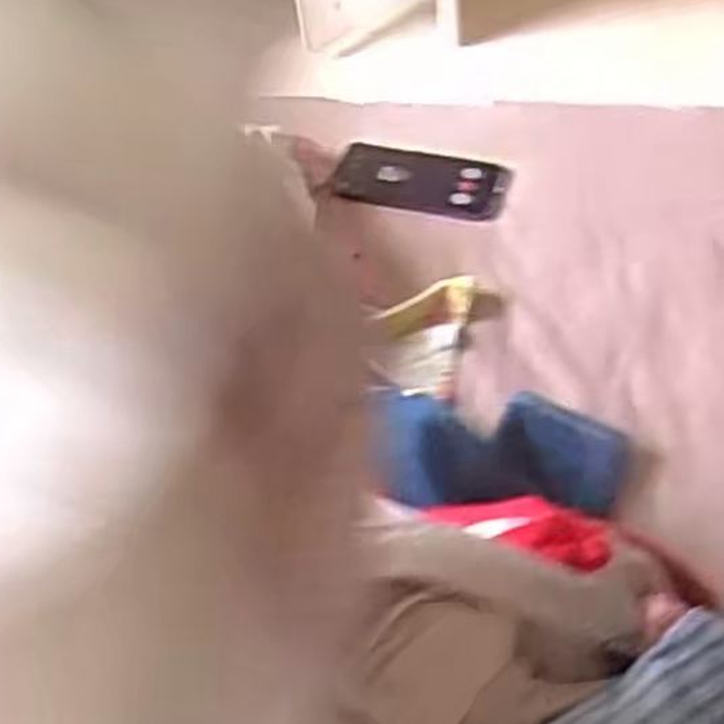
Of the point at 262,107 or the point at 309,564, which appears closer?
the point at 309,564

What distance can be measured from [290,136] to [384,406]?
15.24 inches

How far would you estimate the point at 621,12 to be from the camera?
1.747 meters

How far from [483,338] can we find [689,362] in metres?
0.164

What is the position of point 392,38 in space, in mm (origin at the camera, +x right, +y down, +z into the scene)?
(56, -593, 1927)

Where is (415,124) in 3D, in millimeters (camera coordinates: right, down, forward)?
(52, -231, 1024)

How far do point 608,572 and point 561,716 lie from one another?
0.083 metres

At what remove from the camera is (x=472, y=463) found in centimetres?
72.3

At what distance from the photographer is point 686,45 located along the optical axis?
1762 millimetres

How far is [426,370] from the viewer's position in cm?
87.9

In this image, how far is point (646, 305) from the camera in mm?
873

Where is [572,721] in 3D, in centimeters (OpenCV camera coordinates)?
(9.5, 16.1, 49.3)

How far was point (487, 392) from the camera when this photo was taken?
2.819 feet

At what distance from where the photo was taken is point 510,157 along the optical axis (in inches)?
38.85

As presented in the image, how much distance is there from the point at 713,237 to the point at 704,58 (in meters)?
0.995

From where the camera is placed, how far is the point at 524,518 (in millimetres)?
587

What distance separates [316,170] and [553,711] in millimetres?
611

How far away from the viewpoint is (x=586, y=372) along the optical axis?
84.9cm

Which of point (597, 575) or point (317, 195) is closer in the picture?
point (597, 575)

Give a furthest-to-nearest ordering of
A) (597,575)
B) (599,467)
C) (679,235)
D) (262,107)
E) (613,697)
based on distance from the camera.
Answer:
(262,107), (679,235), (599,467), (597,575), (613,697)

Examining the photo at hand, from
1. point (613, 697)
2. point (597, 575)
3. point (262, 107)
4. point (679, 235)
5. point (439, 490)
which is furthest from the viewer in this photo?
point (262, 107)

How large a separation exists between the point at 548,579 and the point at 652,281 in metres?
0.421
